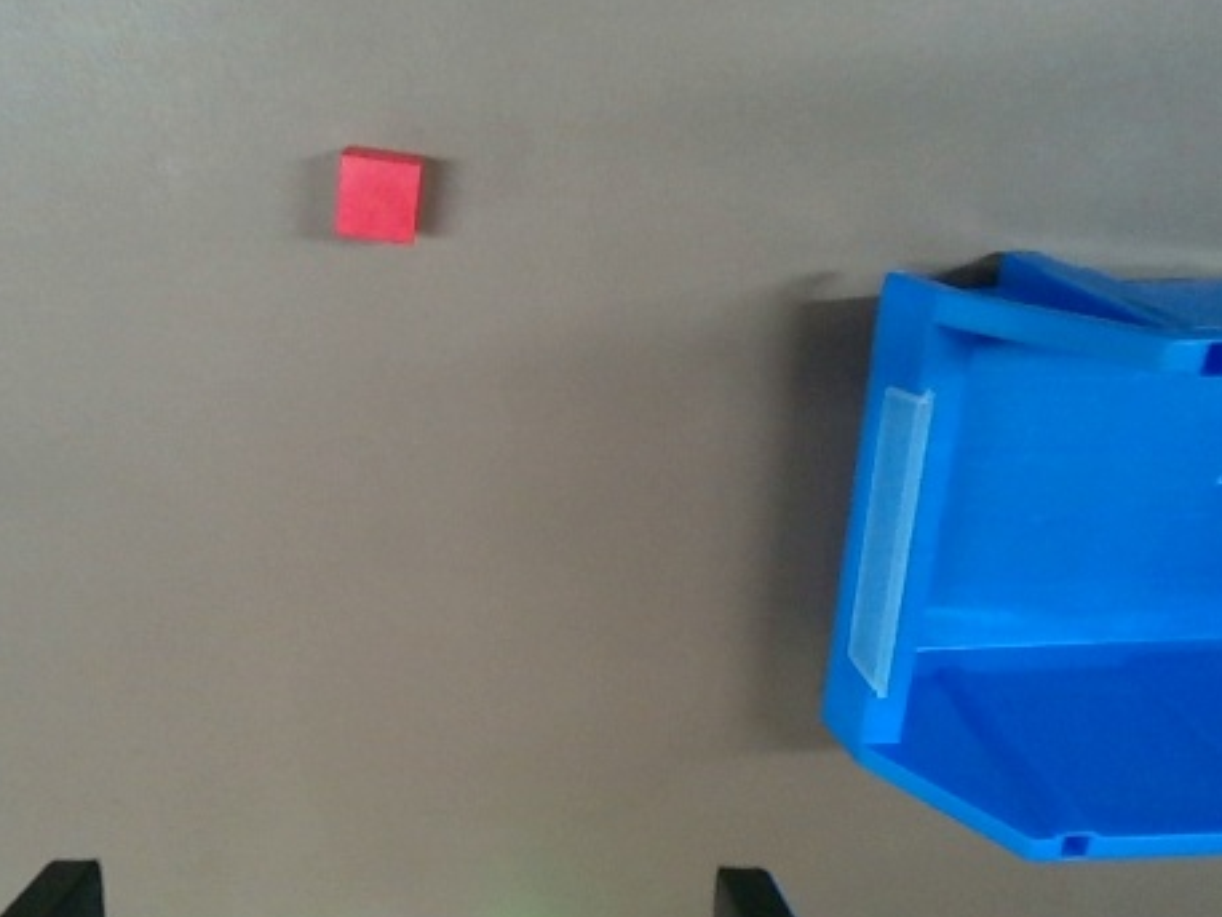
The red cube @ (375, 180) lies at roughly 43.8 cm from the camera.
To fit around the red cube @ (375, 180), the fingers should spread 3.4 cm.
The blue bin @ (1076, 650) appears at a camera distance of 56.2 cm.
